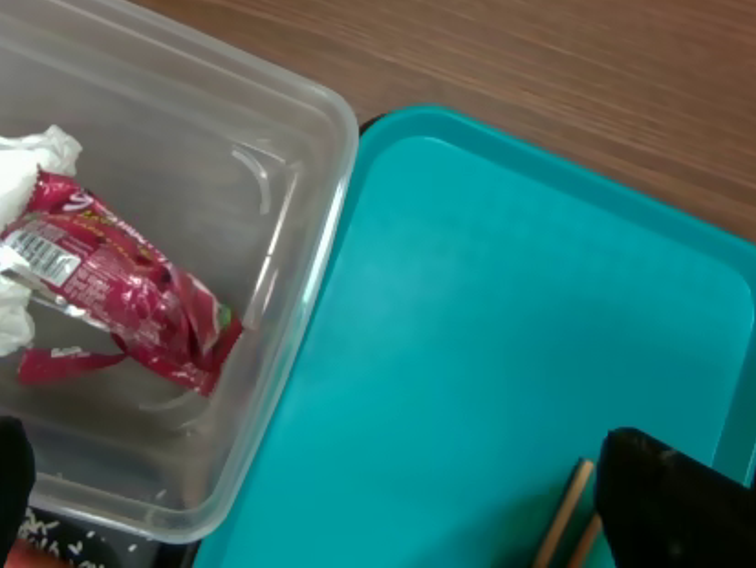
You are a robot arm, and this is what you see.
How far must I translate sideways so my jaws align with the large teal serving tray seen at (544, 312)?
13.7 centimeters to the right
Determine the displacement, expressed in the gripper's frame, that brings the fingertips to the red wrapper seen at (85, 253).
9.8 centimeters to the left, 4.4 centimeters down, 15.3 centimeters forward
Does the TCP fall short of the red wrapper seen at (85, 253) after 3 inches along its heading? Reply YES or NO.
YES
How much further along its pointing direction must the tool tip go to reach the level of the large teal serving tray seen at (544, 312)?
23.1 centimeters
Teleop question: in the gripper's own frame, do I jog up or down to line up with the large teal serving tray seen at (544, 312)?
down
